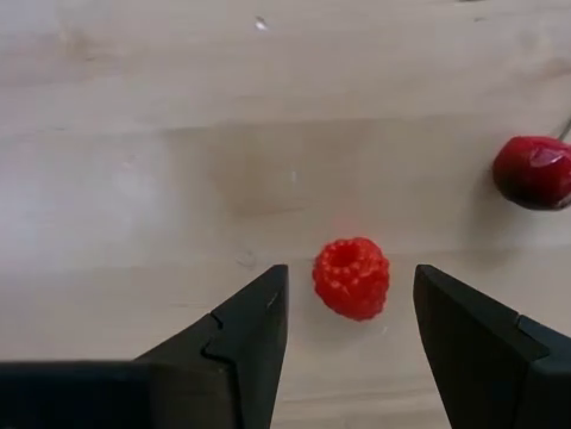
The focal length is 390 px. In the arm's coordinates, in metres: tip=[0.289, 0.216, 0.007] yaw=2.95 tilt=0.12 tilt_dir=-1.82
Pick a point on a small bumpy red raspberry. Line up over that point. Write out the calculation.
Small bumpy red raspberry: at (350, 277)
Going straight down, the gripper lands at: (359, 285)
Offset right in the picture ≈ -0.003 m
Offset up in the picture ≈ 0.003 m
Picture right, in the arm's axes = (cos(yaw), sin(yaw)) = (cos(2.95), sin(2.95)) = (-0.982, 0.190)
Picture up, in the arm's axes = (-sin(yaw), cos(yaw)) = (-0.190, -0.982)
Move = offset right * picture right + offset up * picture up = -0.003 * (-0.982, 0.190) + 0.003 * (-0.190, -0.982) = (0.002, -0.004) m
Target = tip + move = (0.289, 0.216) + (0.002, -0.004) = (0.291, 0.212) m
Distance to move = sqrt(0.002^2 + (-0.004)^2) = 0.004 m
Lined up to begin with (within 0.02 m)? 0.004 < 0.02, so yes
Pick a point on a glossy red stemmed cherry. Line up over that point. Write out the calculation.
Glossy red stemmed cherry: at (541, 171)
Going straight down, the gripper lands at: (359, 285)
Offset right in the picture ≈ 0.050 m
Offset up in the picture ≈ 0.032 m
Picture right, in the arm's axes = (cos(yaw), sin(yaw)) = (cos(2.95), sin(2.95)) = (-0.982, 0.190)
Picture up, in the arm's axes = (-sin(yaw), cos(yaw)) = (-0.190, -0.982)
Move = offset right * picture right + offset up * picture up = 0.050 * (-0.982, 0.190) + 0.032 * (-0.190, -0.982) = (-0.055, -0.022) m
Target = tip + move = (0.289, 0.216) + (-0.055, -0.022) = (0.234, 0.194) m
Distance to move = sqrt((-0.055)^2 + (-0.022)^2) = 0.059 m
Lined up to begin with (within 0.02 m)? 0.059 >= 0.02, so no
